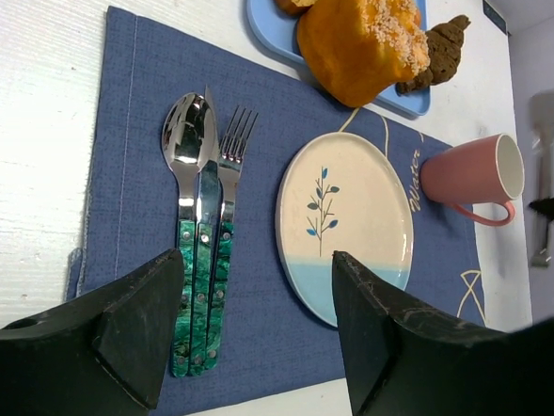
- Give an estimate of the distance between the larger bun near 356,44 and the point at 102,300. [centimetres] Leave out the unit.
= 32.3
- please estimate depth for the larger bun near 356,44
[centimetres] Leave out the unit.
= 33.8
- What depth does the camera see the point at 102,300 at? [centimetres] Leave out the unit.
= 8.9
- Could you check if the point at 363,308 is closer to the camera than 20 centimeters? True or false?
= true
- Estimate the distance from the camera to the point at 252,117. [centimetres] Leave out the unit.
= 33.7
